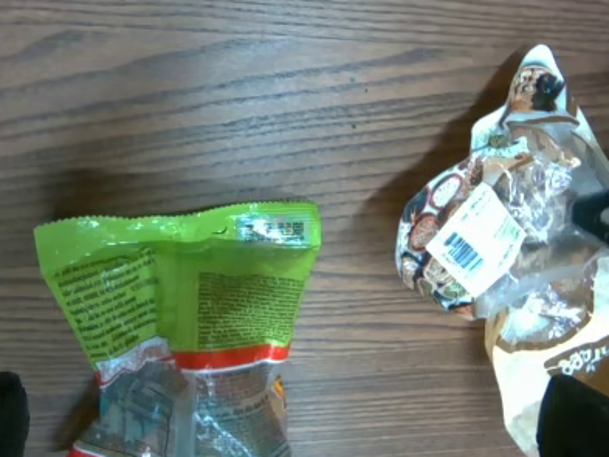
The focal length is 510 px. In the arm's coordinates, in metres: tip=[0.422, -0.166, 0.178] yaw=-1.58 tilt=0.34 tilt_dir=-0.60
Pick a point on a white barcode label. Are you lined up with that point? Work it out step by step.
White barcode label: at (476, 245)
Spot straight below the gripper: (210, 231)
Error right in the picture ≈ 0.128 m
Error up in the picture ≈ -0.003 m
Picture right, in the arm's axes = (cos(yaw), sin(yaw)) = (cos(-1.58), sin(-1.58)) = (-0.009, -1.000)
Picture up, in the arm's axes = (-sin(yaw), cos(yaw)) = (1.000, -0.009)
Move = error right · picture right + error up · picture up = 0.128 · (-0.009, -1.000) + (-0.003) · (1.000, -0.009) = (-0.004, -0.128) m
Goal = tip + move = (0.422, -0.166) + (-0.004, -0.128) = (0.418, -0.294) m
Length of the move = √((-0.004)² + (-0.128)²) = 0.128 m
Lined up (within 0.02 m)? 0.128 ≥ 0.02, so no
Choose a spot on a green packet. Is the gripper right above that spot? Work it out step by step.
Green packet: at (178, 285)
Spot straight below the gripper: (210, 231)
Error right in the picture ≈ -0.017 m
Error up in the picture ≈ -0.024 m
Picture right, in the arm's axes = (cos(yaw), sin(yaw)) = (cos(-1.58), sin(-1.58)) = (-0.009, -1.000)
Picture up, in the arm's axes = (-sin(yaw), cos(yaw)) = (1.000, -0.009)
Move = error right · picture right + error up · picture up = -0.017 · (-0.009, -1.000) + (-0.024) · (1.000, -0.009) = (-0.024, 0.017) m
Goal = tip + move = (0.422, -0.166) + (-0.024, 0.017) = (0.398, -0.149) m
Length of the move = √((-0.024)² + 0.017²) = 0.029 m
Lined up (within 0.02 m)? 0.029 ≥ 0.02, so no
